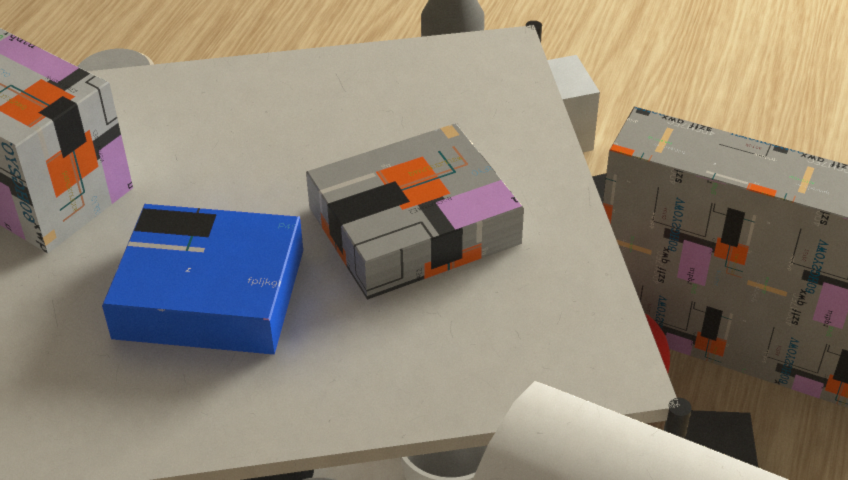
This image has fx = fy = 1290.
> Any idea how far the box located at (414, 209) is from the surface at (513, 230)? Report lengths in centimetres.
5.3 cm
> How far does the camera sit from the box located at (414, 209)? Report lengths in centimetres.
65.7 cm
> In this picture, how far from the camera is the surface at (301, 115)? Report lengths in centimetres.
75.6 cm
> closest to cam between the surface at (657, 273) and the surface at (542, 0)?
The surface at (657, 273)
